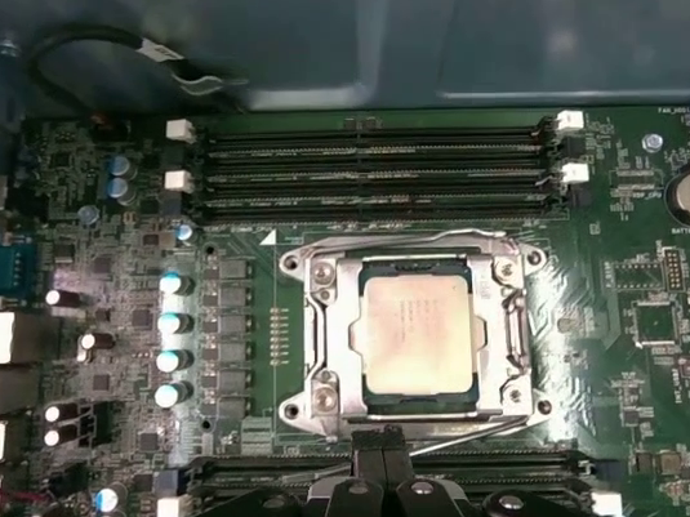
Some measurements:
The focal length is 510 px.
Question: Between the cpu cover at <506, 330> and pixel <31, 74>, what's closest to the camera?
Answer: Pixel <31, 74>.

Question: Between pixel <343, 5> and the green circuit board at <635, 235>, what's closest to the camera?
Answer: Pixel <343, 5>.

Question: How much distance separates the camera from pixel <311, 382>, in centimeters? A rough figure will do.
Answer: 19 centimeters.

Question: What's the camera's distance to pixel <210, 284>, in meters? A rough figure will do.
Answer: 0.20 meters.

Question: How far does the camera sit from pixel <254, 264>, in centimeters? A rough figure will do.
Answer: 20 centimeters.

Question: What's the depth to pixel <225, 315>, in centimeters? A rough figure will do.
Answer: 19 centimeters.

